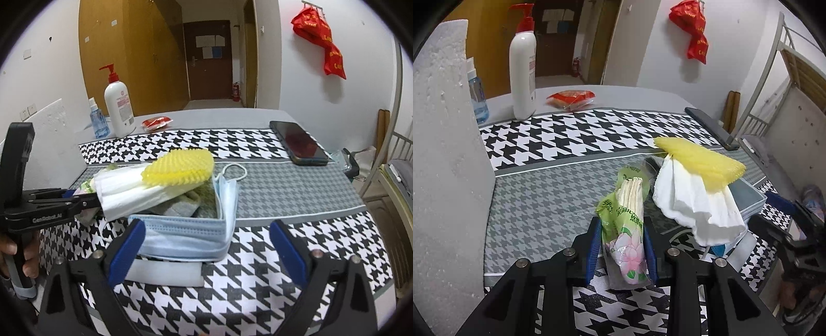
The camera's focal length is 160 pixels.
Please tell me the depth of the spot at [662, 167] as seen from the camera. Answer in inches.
Around 5.5 in.
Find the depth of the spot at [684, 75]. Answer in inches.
Around 47.9 in.
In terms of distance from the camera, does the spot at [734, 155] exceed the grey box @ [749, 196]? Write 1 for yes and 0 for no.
1
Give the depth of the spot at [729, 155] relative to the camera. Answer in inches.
Around 11.0 in.
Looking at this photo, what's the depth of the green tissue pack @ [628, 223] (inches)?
Around 3.7 in.
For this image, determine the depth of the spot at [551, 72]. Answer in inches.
Around 112.2 in.
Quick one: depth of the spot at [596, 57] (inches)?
Around 82.7 in.
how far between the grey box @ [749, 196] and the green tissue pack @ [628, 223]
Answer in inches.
Around 6.6 in.
